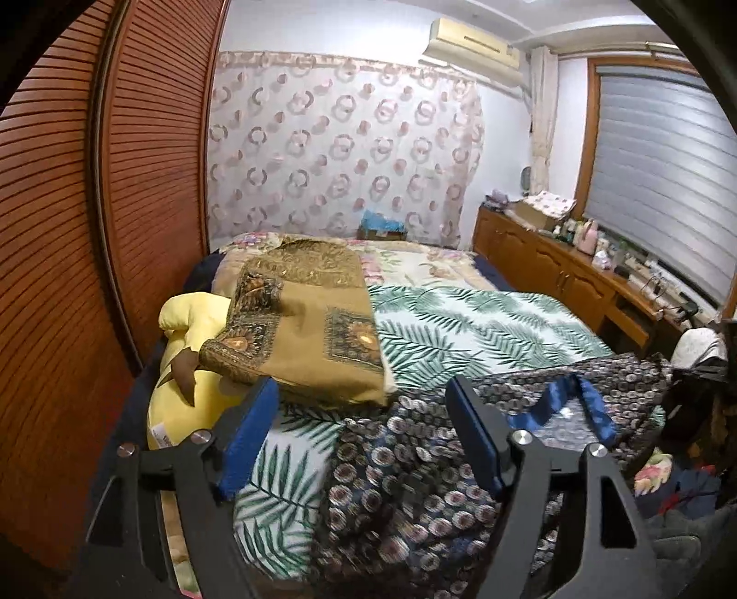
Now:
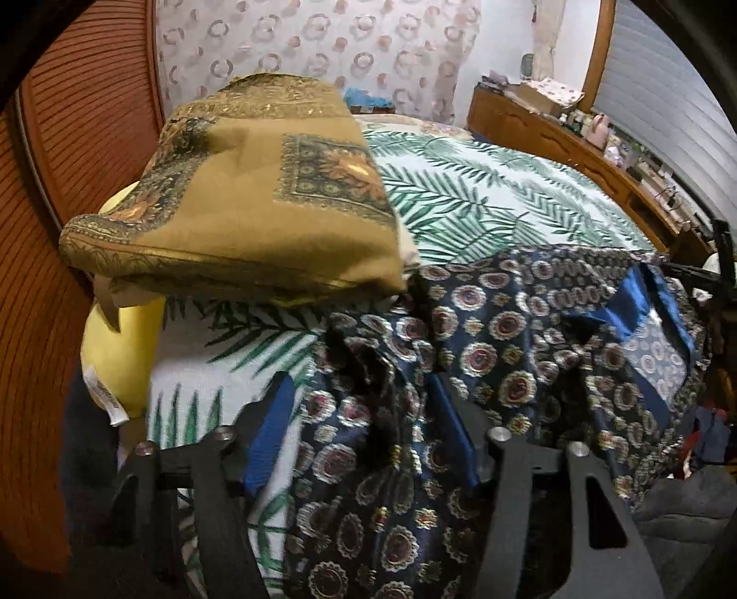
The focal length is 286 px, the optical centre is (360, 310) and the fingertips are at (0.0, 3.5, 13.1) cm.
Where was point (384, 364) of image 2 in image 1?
[366, 452]
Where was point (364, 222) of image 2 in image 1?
[367, 372]
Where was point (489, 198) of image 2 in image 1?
[454, 343]
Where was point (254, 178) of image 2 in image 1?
[311, 341]
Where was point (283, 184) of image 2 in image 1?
[327, 348]
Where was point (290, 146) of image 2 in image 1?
[330, 322]
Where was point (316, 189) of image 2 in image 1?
[344, 353]
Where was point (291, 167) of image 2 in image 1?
[331, 337]
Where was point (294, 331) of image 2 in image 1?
[327, 422]
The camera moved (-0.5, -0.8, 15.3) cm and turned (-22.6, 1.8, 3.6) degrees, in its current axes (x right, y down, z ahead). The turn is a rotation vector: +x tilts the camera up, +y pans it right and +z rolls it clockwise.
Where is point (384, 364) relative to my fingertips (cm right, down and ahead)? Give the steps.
Same point in image 1: (366, 452)
Lens distortion: too large to triangulate
Depth by eye ≈ 12.2 cm
Right of the camera = (x − centre x) × depth / focal length = (384 − 360) × 12.2 / 286 = 1.0 cm
Down from the camera = (y − centre y) × depth / focal length = (364 − 310) × 12.2 / 286 = 2.3 cm
From the fingertips = (right, down, depth) − fingertips = (1.0, 2.3, 12.2) − (0.0, 3.5, 13.1) = (1.0, -1.2, -0.9) cm
Is that point where the fingertips would close? maybe
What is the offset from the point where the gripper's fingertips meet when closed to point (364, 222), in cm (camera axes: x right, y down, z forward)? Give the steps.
Same point in image 1: (367, 372)
Lens distortion: too large to triangulate
Depth by eye ≈ 13.6 cm
Right of the camera = (x − centre x) × depth / focal length = (364 − 360) × 13.6 / 286 = 0.2 cm
Down from the camera = (y − centre y) × depth / focal length = (222 − 310) × 13.6 / 286 = -4.2 cm
From the fingertips = (right, down, depth) − fingertips = (0.2, -4.2, 13.6) − (0.0, 3.5, 13.1) = (0.2, -7.7, 0.5) cm
Is that point where the fingertips would close? no
